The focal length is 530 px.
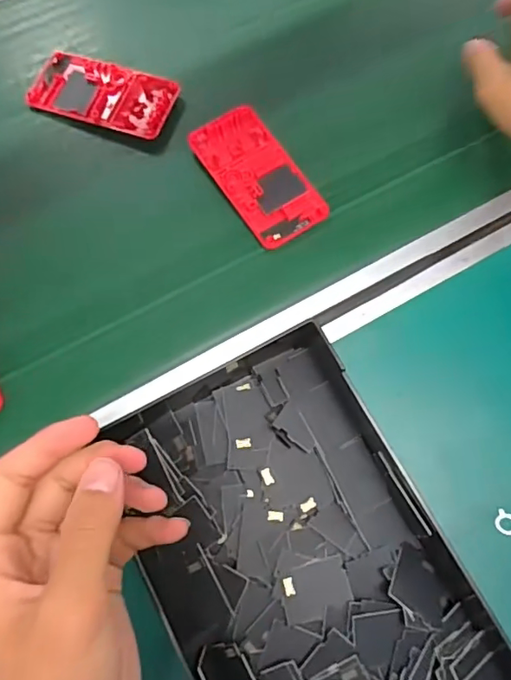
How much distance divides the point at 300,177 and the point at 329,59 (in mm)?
202

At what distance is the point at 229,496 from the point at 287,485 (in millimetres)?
37

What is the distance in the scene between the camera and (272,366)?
356mm

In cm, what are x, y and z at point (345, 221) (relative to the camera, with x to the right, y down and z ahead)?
(7.1, -9.4, 42.2)

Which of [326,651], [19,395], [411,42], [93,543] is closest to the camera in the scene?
[93,543]

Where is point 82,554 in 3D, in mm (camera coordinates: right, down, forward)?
(-70, 88, 216)

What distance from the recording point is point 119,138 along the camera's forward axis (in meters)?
0.446

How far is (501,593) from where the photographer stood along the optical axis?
0.355 metres

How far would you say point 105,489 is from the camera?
233 mm

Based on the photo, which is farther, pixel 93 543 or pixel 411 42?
pixel 411 42

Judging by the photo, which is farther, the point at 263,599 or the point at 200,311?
the point at 200,311

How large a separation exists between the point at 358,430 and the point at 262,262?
0.149 meters

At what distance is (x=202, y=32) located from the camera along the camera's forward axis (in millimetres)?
535

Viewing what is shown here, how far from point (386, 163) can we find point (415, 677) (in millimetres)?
391

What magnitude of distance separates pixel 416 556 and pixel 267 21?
0.519 meters

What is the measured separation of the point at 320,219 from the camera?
0.420 metres

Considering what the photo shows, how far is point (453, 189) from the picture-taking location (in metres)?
0.440

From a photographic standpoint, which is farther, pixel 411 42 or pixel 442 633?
pixel 411 42

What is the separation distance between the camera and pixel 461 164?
43.7 cm

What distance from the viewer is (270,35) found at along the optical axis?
21.53 inches

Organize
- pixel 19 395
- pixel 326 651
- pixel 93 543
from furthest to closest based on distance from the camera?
1. pixel 19 395
2. pixel 326 651
3. pixel 93 543

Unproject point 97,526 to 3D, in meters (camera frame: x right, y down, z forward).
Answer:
(-0.066, 0.078, 0.223)

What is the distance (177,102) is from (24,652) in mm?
410
